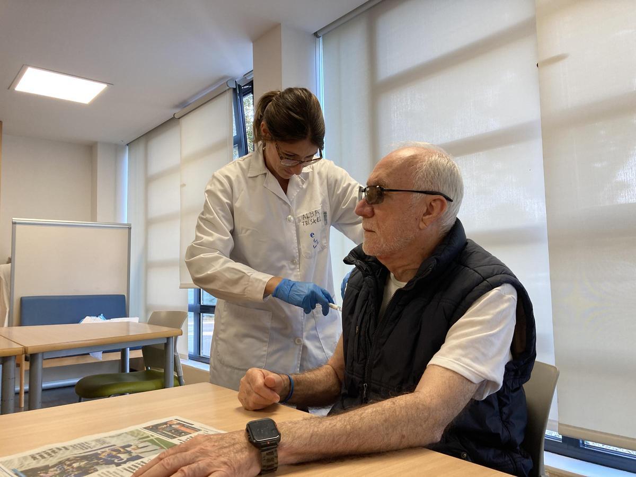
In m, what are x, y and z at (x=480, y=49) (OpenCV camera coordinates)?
(0.84, -0.98, 2.55)

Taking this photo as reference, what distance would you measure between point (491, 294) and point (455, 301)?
8cm

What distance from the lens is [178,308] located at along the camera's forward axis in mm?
4996

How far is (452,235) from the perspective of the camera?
1.18 metres

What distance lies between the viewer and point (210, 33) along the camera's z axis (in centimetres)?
347

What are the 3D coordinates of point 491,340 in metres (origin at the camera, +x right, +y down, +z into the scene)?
(0.34, 0.20, 0.97)

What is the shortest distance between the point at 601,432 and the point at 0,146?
224 inches

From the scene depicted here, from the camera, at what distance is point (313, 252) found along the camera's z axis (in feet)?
6.07

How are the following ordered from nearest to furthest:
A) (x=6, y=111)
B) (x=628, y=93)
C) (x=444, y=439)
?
(x=444, y=439) < (x=628, y=93) < (x=6, y=111)

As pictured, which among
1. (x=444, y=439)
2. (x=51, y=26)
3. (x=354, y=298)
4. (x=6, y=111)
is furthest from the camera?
(x=6, y=111)

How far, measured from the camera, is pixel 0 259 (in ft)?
18.6

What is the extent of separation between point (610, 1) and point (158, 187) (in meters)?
4.67

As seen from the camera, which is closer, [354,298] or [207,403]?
[207,403]

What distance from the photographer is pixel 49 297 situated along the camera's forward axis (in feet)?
15.8

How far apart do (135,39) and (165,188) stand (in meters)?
2.15

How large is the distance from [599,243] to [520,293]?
47.2 inches

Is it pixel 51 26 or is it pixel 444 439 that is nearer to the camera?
pixel 444 439

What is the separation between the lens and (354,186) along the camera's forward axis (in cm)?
196

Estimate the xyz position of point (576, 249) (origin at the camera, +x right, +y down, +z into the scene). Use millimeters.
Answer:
(1068, 47, 2051)

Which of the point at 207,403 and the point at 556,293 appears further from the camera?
the point at 556,293

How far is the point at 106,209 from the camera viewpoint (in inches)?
242

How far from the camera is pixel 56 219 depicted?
6.09 metres

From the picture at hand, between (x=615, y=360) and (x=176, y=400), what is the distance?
168 centimetres
